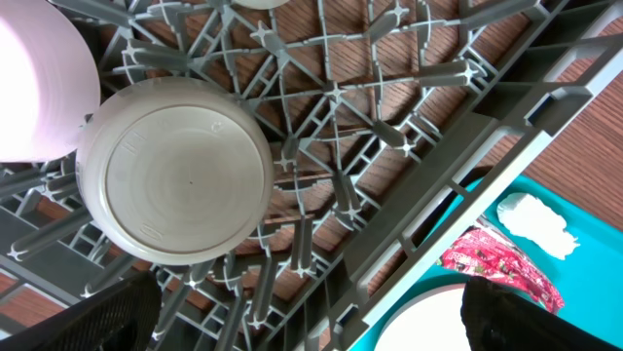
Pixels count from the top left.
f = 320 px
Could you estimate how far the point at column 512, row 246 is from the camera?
around 28.8 centimetres

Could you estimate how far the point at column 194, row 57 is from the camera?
around 24.9 centimetres

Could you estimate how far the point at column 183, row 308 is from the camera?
around 31.6 centimetres

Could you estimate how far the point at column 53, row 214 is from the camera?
around 29.6 centimetres

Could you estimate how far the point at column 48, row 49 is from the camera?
around 19.4 centimetres

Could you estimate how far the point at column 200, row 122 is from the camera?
around 16.8 centimetres

